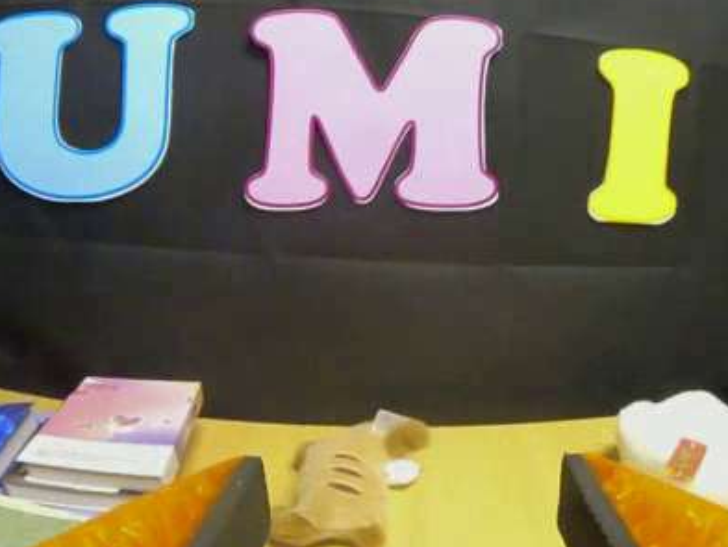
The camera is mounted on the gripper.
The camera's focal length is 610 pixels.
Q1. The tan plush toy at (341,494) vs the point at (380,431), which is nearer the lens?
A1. the tan plush toy at (341,494)

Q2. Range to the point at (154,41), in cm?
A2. about 76.1 centimetres

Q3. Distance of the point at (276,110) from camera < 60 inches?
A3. yes

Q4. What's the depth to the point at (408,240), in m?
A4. about 0.851 metres

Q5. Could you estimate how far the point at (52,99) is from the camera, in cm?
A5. about 77.4 centimetres

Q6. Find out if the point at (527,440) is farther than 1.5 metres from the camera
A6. no

